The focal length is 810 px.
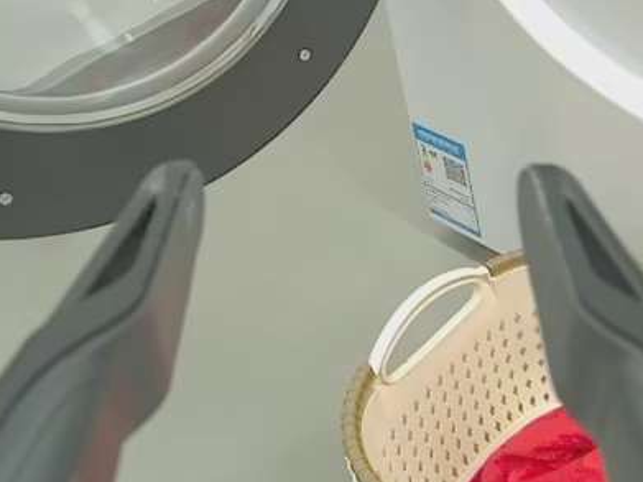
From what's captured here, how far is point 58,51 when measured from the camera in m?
0.42

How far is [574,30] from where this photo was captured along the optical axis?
53.7 cm

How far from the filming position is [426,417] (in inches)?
21.85

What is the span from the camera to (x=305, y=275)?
2.836 feet

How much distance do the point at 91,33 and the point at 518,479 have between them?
37.0cm

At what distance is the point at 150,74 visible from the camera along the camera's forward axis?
0.45m

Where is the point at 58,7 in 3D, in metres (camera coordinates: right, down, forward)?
(-0.142, -0.125, 0.415)

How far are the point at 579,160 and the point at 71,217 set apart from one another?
35.8 centimetres

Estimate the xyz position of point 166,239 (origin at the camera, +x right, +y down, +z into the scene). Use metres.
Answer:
(-0.019, 0.000, 0.097)

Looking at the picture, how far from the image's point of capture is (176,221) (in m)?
0.10

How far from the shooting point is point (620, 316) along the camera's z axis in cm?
8.7

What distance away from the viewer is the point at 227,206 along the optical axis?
100.3 cm

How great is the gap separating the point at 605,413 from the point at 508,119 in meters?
0.56

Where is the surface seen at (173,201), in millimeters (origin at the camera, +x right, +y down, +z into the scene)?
(-19, -5, 102)

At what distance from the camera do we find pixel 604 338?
0.279 feet
